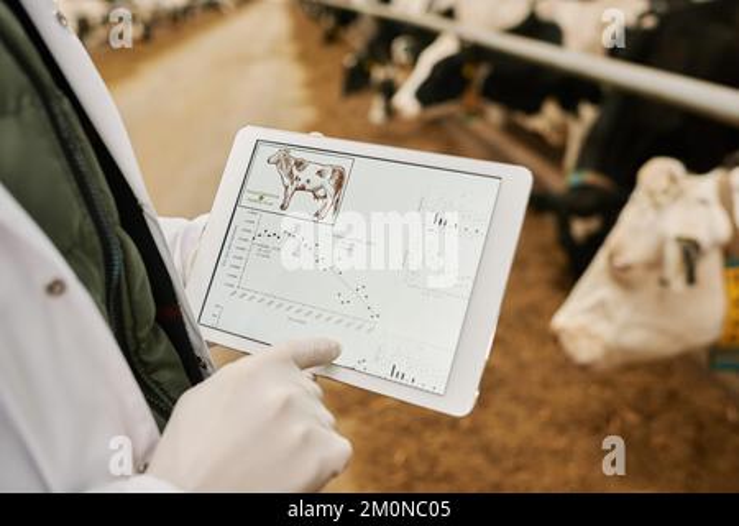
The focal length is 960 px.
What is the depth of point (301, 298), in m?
0.772
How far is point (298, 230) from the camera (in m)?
0.795
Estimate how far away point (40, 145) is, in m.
0.570
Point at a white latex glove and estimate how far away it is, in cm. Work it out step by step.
Pixel: (255, 426)
Opposite edges: (148, 470), (321, 401)
Apparent size = √((321 - 148)² + (470 - 401)²) = 186 px
Actual size ≈ 12.4 cm
Distance = focal length × actual size / apparent size = 960 × 12.4 / 186 = 64.0 cm
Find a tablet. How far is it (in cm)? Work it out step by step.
Pixel: (362, 258)
Opposite edges: (207, 226), (503, 291)
Apparent size = √((503 - 207)² + (291 - 226)²) = 303 px
Actual size ≈ 24.5 cm
Distance = focal length × actual size / apparent size = 960 × 24.5 / 303 = 77.6 cm
